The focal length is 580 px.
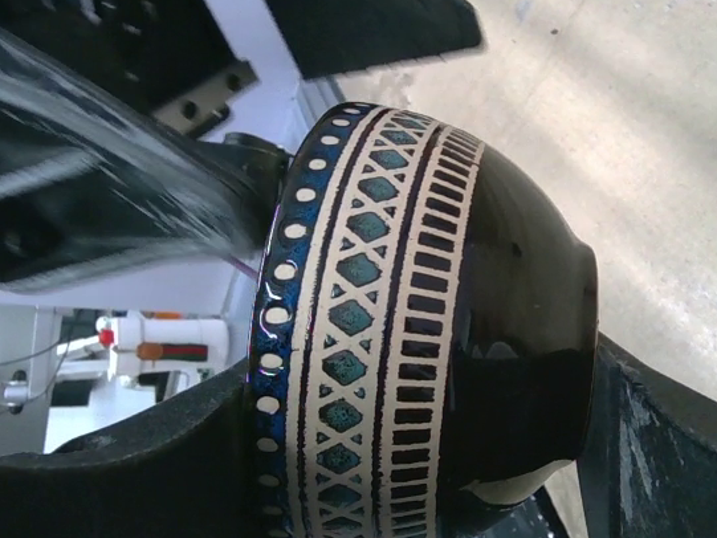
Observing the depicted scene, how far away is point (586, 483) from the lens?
4.52 inches

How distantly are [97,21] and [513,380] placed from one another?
150 mm

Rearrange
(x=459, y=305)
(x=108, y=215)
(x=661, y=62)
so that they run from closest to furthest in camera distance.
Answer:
(x=459, y=305) < (x=108, y=215) < (x=661, y=62)

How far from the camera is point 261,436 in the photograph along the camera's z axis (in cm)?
9.8

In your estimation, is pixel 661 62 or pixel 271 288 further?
pixel 661 62

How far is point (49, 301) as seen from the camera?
106.8cm

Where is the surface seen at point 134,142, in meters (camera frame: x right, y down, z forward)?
(-0.038, -0.022, 0.107)

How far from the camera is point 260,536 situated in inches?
4.13

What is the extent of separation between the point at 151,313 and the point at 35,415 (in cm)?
42.7

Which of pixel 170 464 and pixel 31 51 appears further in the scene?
pixel 31 51

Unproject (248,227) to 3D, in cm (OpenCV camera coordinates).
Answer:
(-1.9, -0.7, 10.8)

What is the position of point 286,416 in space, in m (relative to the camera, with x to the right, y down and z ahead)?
(-0.011, 0.024, 0.097)

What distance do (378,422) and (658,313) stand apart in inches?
7.55

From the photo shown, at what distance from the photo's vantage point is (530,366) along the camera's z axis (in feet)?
0.34

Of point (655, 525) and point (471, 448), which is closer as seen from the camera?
point (655, 525)

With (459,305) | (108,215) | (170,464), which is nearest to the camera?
(170,464)

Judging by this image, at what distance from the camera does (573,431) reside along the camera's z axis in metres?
0.11

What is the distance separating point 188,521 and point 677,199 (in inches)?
9.21

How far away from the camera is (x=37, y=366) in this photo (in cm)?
121.6

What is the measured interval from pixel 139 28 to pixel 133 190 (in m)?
0.09

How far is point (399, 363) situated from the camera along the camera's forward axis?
9.6cm

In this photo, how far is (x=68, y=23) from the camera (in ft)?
0.54
